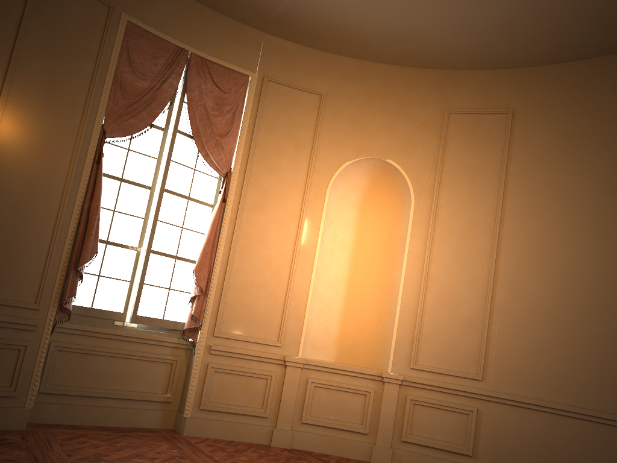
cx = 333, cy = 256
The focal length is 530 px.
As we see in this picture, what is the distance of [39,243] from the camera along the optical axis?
4.45 m

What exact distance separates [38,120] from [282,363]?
311 cm

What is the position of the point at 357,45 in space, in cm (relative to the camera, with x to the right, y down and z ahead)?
(26, -228, 577)

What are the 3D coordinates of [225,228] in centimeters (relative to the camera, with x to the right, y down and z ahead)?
(-110, -28, 545)

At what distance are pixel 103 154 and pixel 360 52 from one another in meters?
2.92

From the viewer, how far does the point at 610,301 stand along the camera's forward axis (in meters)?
4.70

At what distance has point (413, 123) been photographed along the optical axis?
232 inches

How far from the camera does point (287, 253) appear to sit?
221 inches

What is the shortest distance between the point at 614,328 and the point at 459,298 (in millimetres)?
1417

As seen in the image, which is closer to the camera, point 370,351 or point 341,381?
point 341,381

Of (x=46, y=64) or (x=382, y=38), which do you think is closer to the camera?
(x=46, y=64)

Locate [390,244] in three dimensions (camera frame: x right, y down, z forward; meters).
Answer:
(0.64, -0.13, 6.03)

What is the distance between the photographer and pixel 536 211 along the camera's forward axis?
208 inches

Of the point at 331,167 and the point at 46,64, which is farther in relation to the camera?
the point at 331,167

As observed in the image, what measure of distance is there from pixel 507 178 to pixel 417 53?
1.65m

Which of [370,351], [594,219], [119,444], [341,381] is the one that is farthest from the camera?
[370,351]

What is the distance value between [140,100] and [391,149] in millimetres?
2610

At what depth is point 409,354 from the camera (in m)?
5.44

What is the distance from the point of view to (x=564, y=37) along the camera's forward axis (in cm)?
507

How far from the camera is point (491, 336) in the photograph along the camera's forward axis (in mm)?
5220

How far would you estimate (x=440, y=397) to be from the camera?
5278 millimetres

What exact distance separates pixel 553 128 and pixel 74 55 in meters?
4.54

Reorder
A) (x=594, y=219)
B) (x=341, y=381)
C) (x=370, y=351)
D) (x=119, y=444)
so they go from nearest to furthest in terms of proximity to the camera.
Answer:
(x=119, y=444) → (x=594, y=219) → (x=341, y=381) → (x=370, y=351)
